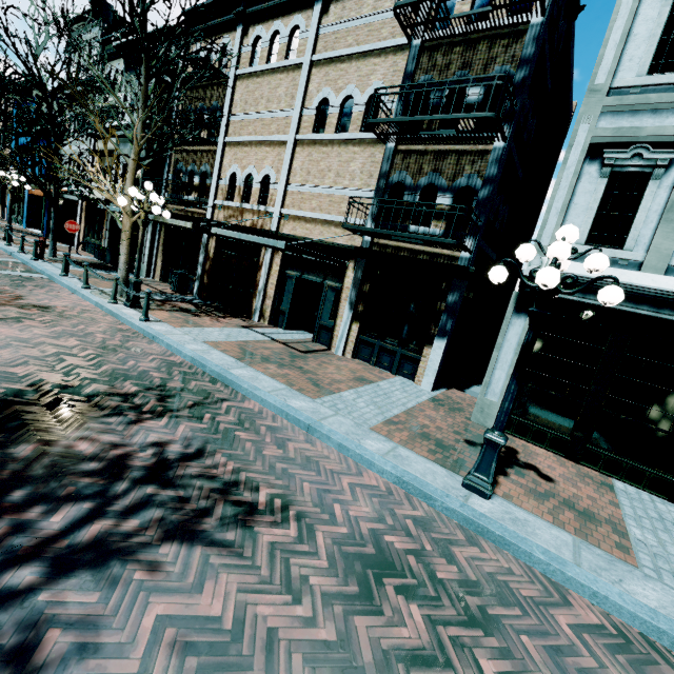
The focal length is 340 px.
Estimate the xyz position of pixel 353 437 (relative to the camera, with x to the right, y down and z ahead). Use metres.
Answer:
(0.26, 1.62, 5.42)

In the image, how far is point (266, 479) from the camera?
4.10 meters

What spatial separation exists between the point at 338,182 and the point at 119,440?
9.57 m

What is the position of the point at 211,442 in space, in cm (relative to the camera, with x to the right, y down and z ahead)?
(-171, 144, 457)

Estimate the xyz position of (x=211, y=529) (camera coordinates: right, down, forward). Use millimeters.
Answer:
(-1193, 1822, 3195)

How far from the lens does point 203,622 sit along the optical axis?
7.86 ft

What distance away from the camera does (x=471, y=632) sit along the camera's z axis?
9.23 ft

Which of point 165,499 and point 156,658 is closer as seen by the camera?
point 156,658

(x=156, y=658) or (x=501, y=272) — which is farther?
(x=501, y=272)

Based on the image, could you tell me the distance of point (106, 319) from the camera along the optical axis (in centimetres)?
892

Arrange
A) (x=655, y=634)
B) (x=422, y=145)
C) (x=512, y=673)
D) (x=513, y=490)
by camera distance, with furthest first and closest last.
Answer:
(x=422, y=145) → (x=513, y=490) → (x=655, y=634) → (x=512, y=673)

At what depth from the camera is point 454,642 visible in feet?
8.84

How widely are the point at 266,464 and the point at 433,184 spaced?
8368mm

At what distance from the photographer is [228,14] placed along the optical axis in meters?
13.7

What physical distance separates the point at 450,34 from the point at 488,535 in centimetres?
1127

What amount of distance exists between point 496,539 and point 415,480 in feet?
3.63

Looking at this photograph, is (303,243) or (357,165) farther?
(303,243)

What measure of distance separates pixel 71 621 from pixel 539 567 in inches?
169

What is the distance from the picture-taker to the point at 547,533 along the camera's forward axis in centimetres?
416

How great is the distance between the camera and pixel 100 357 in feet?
21.1

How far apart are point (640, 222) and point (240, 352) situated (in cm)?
867

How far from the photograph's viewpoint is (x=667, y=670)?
2.91m

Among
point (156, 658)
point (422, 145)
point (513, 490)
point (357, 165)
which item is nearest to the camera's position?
point (156, 658)
